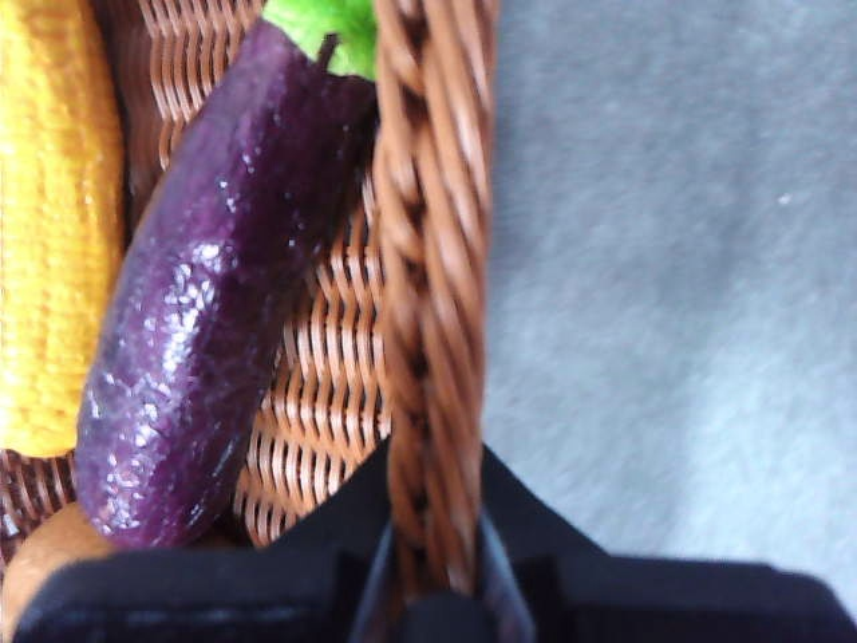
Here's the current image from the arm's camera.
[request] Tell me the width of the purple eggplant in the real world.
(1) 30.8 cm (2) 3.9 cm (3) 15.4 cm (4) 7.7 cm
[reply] (2)
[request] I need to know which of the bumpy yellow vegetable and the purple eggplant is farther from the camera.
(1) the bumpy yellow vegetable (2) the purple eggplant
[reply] (1)
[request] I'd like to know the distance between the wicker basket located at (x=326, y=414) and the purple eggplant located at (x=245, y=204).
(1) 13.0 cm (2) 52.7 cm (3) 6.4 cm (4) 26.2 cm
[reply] (3)
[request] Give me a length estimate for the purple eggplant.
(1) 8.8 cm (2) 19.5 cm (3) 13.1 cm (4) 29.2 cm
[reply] (3)
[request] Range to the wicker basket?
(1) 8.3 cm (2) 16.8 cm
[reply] (2)
